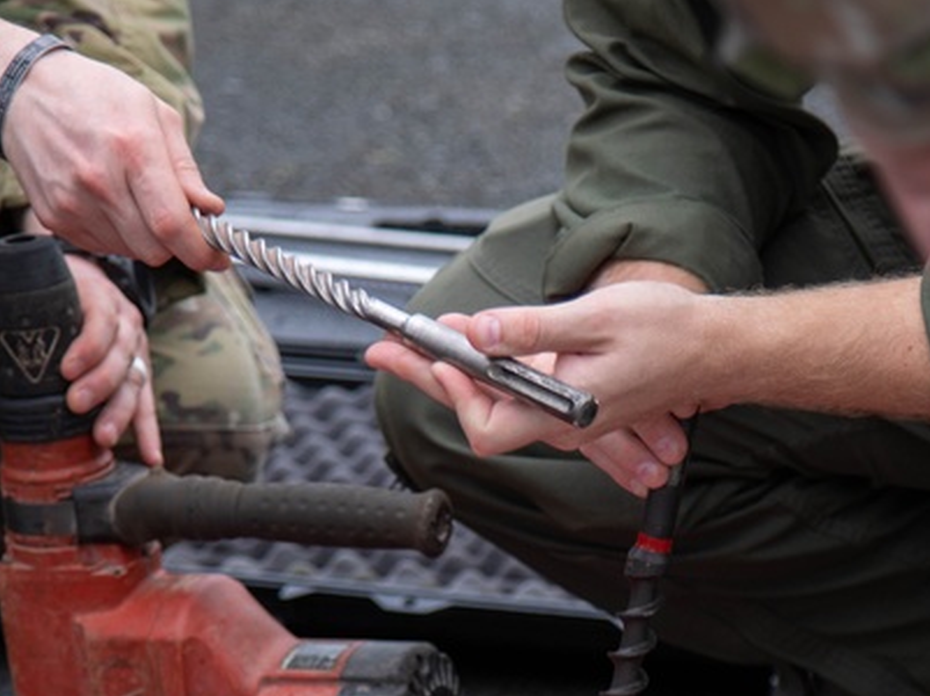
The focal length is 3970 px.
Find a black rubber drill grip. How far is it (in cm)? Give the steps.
Location: (281, 513)
Edge pixels: (110, 506), (453, 520)
Size in the image = √((453 − 110)² + (520 − 506)²) = 343 px
True size ≈ 20.7 cm
Depth = focal length × true size / size in the image = 3970 × 20.7 / 343 = 239.6 cm
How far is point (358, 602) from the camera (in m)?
2.994
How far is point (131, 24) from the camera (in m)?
2.802
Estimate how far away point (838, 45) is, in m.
1.636
